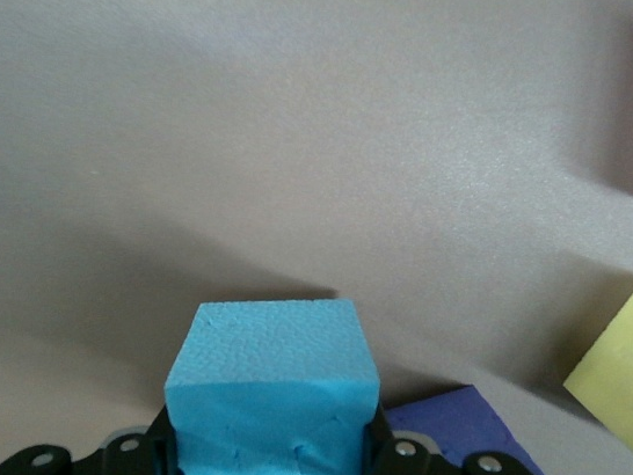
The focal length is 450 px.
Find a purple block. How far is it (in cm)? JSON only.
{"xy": [459, 419], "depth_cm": 18.0}
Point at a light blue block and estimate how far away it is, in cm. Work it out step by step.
Location: (271, 387)
Edge pixels: (168, 411), (375, 411)
Size in pixels = 375 - 168 = 207 px
Physical size ≈ 5.7 cm
Depth = focal length × physical size / size in pixels = 450 × 5.7 / 207 = 12.4 cm
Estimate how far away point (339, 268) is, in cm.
18.1
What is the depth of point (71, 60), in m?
0.155
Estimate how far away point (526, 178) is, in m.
0.175
